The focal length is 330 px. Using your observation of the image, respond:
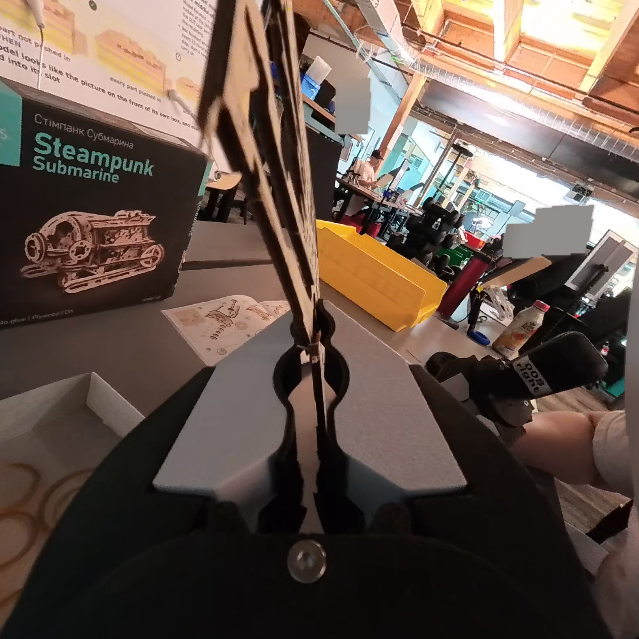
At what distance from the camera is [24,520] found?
16.5cm

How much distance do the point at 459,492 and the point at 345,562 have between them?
0.03 metres

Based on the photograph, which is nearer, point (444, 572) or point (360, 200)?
point (444, 572)

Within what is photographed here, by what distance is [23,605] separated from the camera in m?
0.05

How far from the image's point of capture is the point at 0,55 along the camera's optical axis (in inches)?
9.56

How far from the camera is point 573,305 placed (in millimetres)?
1799

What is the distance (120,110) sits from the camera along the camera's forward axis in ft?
1.06

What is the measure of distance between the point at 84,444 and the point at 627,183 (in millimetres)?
6959

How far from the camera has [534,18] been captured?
4435mm

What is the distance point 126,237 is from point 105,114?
94mm

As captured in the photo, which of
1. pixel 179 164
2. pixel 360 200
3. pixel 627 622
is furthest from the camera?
pixel 360 200

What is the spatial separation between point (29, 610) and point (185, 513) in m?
0.02

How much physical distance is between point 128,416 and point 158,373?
8.1 centimetres

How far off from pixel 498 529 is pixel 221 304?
39.7 cm

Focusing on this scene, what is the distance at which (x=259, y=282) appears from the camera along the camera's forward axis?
0.56 meters

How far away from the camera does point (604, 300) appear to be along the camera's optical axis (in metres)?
2.28

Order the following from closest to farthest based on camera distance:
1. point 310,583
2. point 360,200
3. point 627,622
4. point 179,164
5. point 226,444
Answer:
1. point 310,583
2. point 226,444
3. point 179,164
4. point 627,622
5. point 360,200

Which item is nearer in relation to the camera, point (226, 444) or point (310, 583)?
point (310, 583)

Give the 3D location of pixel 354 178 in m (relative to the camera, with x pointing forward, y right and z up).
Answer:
(4.518, 0.462, 1.891)

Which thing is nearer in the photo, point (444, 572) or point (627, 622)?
point (444, 572)

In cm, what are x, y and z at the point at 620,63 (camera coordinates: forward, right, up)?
(429.4, 375.7, 319.2)

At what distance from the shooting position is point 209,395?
3.34 inches

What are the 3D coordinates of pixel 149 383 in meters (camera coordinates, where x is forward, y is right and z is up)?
(0.277, -0.147, -0.056)
